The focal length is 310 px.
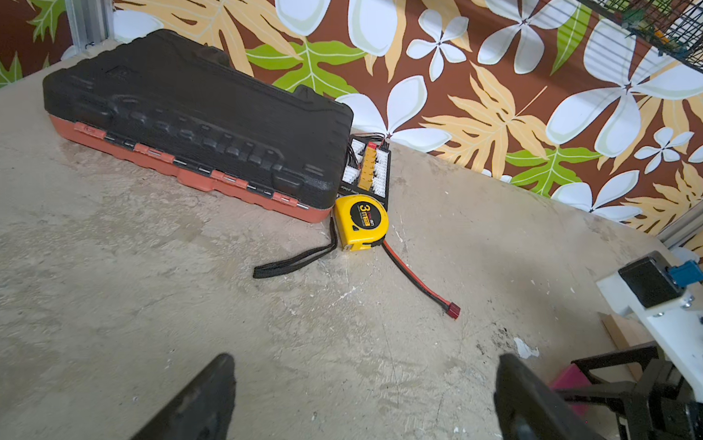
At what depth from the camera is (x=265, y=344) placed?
0.243 metres

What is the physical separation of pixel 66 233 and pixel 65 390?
0.112 meters

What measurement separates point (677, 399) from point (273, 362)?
0.278 metres

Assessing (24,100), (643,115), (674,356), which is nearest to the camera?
(674,356)

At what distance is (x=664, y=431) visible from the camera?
0.685 feet

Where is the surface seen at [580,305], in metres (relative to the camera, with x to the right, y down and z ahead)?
(0.308, 0.106, 0.410)

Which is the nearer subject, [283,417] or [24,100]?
[283,417]

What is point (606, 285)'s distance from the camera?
0.246m

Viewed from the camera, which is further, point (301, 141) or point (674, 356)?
point (301, 141)

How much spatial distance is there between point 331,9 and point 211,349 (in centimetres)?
43.9

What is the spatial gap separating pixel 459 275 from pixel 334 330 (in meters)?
0.175

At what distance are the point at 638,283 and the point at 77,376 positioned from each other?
38.2 cm

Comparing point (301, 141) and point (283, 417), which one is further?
point (301, 141)

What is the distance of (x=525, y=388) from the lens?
0.260 feet

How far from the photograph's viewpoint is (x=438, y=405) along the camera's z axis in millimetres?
258

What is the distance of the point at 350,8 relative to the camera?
0.440 meters

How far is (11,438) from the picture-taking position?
0.173m

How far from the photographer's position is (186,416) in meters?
0.075

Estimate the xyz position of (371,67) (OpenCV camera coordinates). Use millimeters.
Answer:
(34, -236, 495)

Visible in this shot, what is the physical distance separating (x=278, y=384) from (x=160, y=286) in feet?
0.368

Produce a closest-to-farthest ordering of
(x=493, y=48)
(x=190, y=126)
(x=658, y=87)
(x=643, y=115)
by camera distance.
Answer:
1. (x=190, y=126)
2. (x=493, y=48)
3. (x=658, y=87)
4. (x=643, y=115)

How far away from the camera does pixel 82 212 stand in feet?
0.857

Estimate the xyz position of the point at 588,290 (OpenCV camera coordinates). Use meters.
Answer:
(0.344, 0.094, 0.440)
